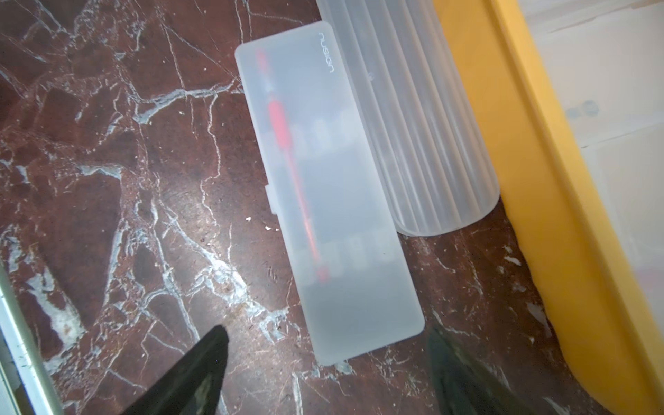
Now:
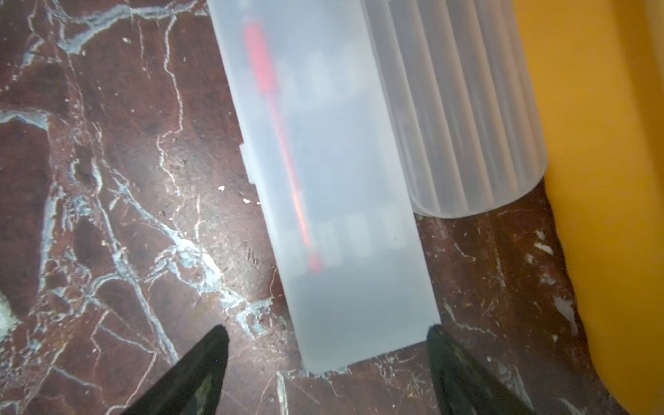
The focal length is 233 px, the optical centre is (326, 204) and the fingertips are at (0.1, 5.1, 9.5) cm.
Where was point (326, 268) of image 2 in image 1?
[331, 278]
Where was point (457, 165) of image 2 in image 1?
[430, 195]
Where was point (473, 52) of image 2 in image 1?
[435, 111]
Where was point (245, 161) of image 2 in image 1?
[269, 197]
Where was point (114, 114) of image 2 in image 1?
[170, 166]
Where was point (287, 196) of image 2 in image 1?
[301, 223]
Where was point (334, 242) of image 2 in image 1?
[337, 258]
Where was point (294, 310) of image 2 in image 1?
[307, 314]
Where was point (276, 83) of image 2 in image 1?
[291, 140]
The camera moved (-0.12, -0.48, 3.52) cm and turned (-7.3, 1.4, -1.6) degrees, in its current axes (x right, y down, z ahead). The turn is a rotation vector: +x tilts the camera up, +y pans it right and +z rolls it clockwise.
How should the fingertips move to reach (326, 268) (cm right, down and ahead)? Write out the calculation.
Match in image 1: (331, 278)
Lens distortion: small
Without the rotation = (331, 278) rotated by (7.3, -1.4, 1.6) degrees = (324, 246)
Parallax in y = 246 - 268 = -22 px
Pixels from centre = 246 - 204 = 42 px
Depth = (focal length * move down - pixels from centre * move ahead) / parallax = (233 * (-0.48) - 42 * 3.52) / (-22) = (-111.84 - 147.84) / (-22) = -259.68 / (-22) = 11.8 cm
Right of the camera: about 0.0 cm
Down from the camera: about 3.0 cm
From the fingertips = (right, down, depth) - fingertips = (0.0, 3.0, 11.8) - (0.1, 5.1, 9.5) = (-0.1, -2.1, 2.3) cm
Between the fingers? no
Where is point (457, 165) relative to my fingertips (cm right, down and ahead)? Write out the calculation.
Match in image 1: (430, 195)
Lens distortion: small
Without the rotation = (430, 195) rotated by (7.3, -1.4, 1.6) degrees = (425, 168)
Parallax in x = 425 - 457 = -32 px
Pixels from centre = 425 - 326 = 99 px
Depth = (focal length * move right - pixels from centre * move ahead) / parallax = (233 * (-0.12) - 99 * 3.52) / (-32) = (-27.96 - 348.48) / (-32) = -376.44 / (-32) = 11.8 cm
Right of the camera: about 6.7 cm
Down from the camera: about -1.8 cm
From the fingertips = (right, down, depth) - fingertips = (6.7, -1.8, 11.8) - (0.1, 5.1, 9.5) = (6.6, -6.9, 2.3) cm
Between the fingers? no
